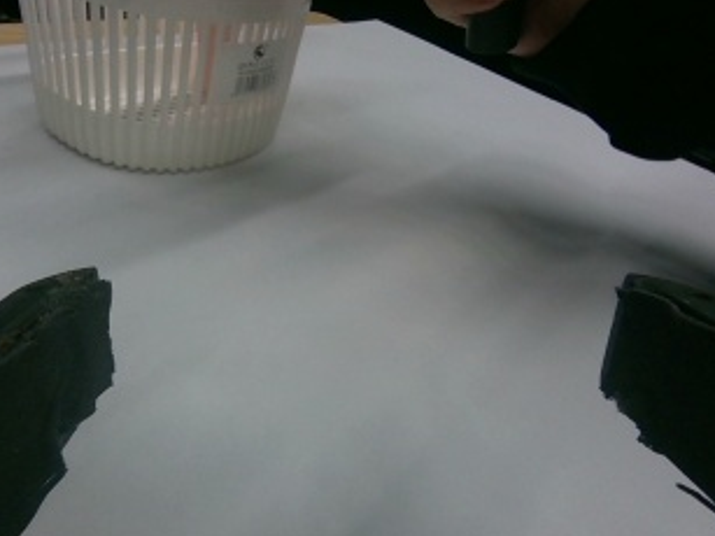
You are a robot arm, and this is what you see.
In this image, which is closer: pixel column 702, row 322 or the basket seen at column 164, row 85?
Pixel column 702, row 322

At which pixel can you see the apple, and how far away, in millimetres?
No apple in view

